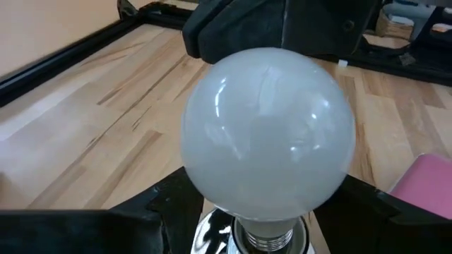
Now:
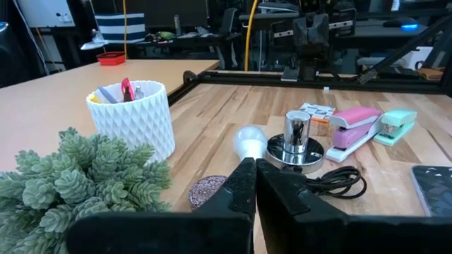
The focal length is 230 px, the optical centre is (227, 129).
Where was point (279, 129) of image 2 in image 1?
hidden
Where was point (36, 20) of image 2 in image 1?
out of view
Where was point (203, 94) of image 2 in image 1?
[136, 49]
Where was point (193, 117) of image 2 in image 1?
[91, 104]
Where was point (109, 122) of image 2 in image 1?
out of view
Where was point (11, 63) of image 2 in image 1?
out of view
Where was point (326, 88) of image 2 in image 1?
[343, 63]
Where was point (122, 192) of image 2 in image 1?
out of view
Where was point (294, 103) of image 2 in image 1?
hidden
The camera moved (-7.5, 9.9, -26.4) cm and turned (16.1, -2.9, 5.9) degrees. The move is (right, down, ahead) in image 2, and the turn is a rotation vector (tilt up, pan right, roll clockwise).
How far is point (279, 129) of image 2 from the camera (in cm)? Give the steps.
In image 1: hidden, so can't triangulate
Depth by eye ~ 48.3 cm
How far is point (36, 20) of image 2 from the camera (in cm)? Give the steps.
In image 1: out of view, so can't triangulate
Depth by eye ~ 368.2 cm
